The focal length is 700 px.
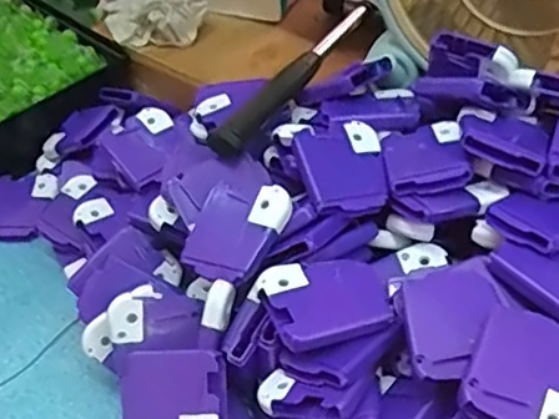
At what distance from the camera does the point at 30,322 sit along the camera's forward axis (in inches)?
18.28

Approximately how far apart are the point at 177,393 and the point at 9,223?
24.1 cm

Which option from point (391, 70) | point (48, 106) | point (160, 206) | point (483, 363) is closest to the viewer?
point (483, 363)

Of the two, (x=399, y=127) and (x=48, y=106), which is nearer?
(x=399, y=127)

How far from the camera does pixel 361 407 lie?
0.34 m

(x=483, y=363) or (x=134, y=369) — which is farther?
(x=134, y=369)

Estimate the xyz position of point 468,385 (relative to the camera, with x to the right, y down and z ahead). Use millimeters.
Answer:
(83, 79, 311)

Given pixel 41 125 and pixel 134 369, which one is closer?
pixel 134 369

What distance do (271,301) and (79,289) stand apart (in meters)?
0.14

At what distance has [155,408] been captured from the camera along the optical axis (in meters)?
0.37

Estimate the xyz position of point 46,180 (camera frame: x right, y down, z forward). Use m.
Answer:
(-0.187, -0.023, 0.552)

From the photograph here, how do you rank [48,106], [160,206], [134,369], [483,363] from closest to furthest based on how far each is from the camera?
[483,363], [134,369], [160,206], [48,106]

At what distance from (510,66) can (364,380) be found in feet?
0.69

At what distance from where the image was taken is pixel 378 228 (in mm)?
430

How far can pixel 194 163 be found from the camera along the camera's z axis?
442 mm

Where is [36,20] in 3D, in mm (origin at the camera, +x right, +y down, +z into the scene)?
(-226, -173, 650)

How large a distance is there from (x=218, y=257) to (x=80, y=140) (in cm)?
20.2

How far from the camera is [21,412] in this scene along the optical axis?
1.364 ft

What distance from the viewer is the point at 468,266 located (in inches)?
14.83

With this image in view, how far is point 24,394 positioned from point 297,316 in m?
0.20

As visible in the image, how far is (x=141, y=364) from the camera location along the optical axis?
0.38m

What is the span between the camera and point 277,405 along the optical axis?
35.1cm

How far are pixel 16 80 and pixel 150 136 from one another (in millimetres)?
158
